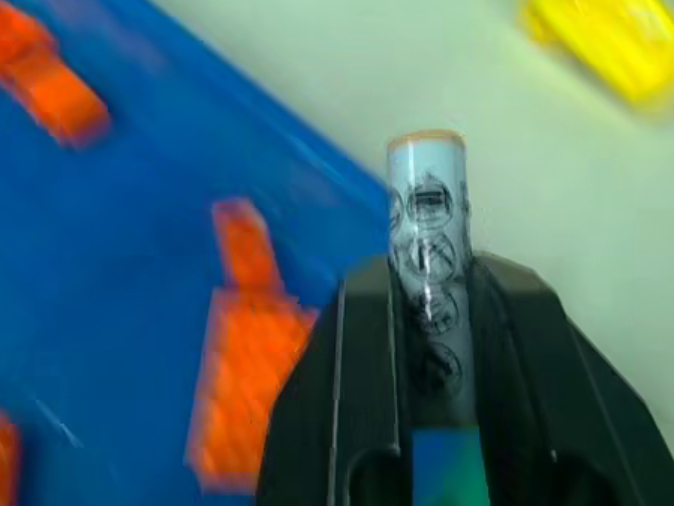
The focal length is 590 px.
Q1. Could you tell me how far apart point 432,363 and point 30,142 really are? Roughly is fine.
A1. ~22 cm

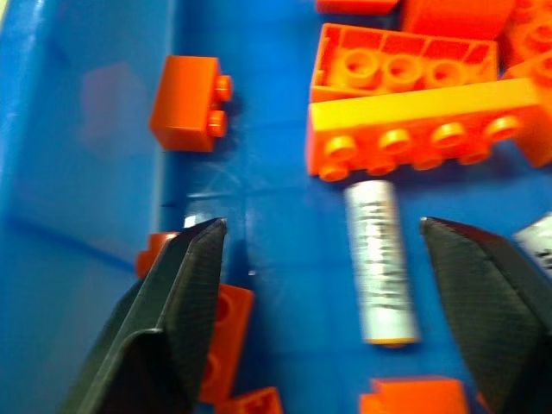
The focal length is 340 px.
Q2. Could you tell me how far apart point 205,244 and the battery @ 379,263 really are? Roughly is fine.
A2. ~5 cm

